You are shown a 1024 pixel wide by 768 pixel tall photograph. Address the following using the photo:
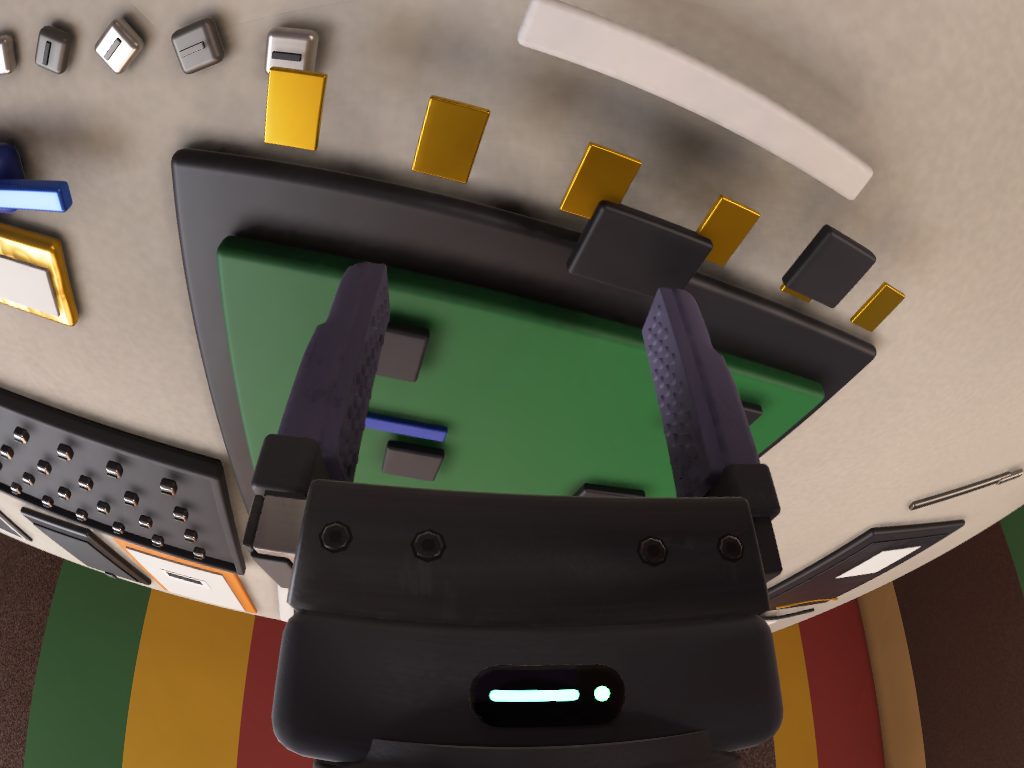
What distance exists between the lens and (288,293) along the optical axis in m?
0.14

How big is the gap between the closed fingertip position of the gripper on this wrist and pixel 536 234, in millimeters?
26

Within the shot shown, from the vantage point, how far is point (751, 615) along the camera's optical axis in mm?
62

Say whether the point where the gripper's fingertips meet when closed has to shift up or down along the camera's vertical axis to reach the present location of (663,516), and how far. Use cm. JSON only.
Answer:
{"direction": "down", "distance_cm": 4.2}

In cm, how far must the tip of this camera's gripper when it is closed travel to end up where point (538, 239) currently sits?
2.6

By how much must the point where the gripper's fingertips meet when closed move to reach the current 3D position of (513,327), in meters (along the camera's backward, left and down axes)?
(-0.030, 0.002, 0.005)

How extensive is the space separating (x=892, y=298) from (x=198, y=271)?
0.791ft

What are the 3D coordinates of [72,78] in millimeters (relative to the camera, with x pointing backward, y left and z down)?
(-91, 135, -94)

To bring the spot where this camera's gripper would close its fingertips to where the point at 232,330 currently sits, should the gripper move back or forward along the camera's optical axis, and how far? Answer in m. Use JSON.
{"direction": "forward", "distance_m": 0.028}

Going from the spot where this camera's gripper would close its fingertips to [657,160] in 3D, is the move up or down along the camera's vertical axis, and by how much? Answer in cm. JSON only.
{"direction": "up", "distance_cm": 4.1}

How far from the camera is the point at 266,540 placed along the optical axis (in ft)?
0.23

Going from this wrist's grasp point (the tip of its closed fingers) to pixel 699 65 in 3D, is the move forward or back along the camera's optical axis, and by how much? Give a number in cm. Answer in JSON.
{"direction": "back", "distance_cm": 4.0}

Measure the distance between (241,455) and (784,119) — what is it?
27.7 centimetres

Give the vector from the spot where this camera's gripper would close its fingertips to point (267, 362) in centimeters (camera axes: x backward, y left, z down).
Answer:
(-4.2, 9.2, 1.5)

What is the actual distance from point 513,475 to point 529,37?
0.614 feet

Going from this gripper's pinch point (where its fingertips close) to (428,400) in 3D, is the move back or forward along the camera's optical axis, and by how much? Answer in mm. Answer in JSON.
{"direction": "forward", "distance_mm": 60}

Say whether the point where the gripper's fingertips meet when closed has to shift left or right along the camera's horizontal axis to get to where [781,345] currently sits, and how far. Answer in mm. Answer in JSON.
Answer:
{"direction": "right", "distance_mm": 103}

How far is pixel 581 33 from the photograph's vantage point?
85 millimetres

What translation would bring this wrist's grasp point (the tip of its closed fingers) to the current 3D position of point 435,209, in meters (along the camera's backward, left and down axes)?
(-0.007, 0.024, -0.027)

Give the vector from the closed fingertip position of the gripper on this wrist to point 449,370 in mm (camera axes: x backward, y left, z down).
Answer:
(-46, 24, 18)
